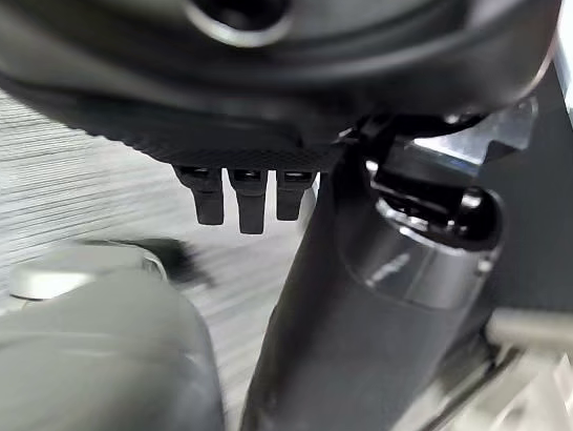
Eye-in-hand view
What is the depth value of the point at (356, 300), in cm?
6.5 centimetres
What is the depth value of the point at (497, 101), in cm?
5.1 centimetres
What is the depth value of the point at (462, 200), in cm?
6.3 centimetres
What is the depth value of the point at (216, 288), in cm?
61.6 centimetres
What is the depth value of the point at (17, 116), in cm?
53.9 centimetres
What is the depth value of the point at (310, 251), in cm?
7.4 centimetres
